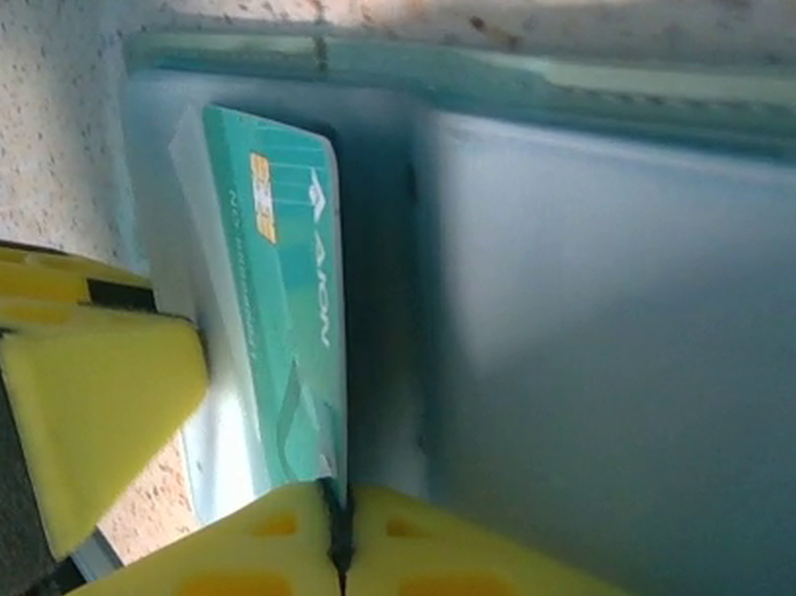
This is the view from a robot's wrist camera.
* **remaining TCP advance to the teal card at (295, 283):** 2.5 centimeters.
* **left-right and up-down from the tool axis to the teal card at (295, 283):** 0.7 centimeters left, then 2.0 centimeters up.
